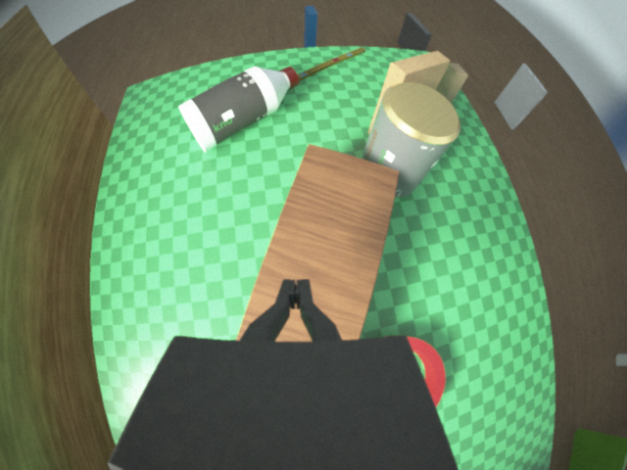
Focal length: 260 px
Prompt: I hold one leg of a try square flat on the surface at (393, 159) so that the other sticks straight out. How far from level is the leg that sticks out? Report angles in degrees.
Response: 0 deg.

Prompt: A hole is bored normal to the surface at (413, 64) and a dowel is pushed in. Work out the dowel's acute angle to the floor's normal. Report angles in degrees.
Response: 0 deg.

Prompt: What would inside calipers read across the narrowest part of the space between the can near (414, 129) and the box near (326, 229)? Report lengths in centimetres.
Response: 0.4 cm.

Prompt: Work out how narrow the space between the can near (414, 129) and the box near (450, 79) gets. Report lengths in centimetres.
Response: 13.7 cm.

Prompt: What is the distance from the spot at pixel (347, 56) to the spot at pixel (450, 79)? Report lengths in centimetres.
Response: 16.7 cm.

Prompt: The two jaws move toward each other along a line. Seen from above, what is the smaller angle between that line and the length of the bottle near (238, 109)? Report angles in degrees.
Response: 36 deg.

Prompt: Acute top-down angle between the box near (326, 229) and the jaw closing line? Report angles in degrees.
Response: 71 deg.

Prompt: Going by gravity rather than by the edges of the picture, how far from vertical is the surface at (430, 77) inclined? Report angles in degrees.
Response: 0 deg.

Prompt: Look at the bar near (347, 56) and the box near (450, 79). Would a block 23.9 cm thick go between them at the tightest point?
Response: Nope.

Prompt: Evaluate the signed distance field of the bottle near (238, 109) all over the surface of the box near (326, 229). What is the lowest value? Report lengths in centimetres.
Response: 8.9 cm.

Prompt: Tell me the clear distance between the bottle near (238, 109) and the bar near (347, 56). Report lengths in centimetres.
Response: 2.2 cm.

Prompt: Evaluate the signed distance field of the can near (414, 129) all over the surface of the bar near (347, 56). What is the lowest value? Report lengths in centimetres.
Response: 15.2 cm.

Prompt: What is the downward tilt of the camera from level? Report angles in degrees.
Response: 72 deg.

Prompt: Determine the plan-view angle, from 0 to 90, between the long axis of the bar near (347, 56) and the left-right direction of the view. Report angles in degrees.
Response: 41 deg.

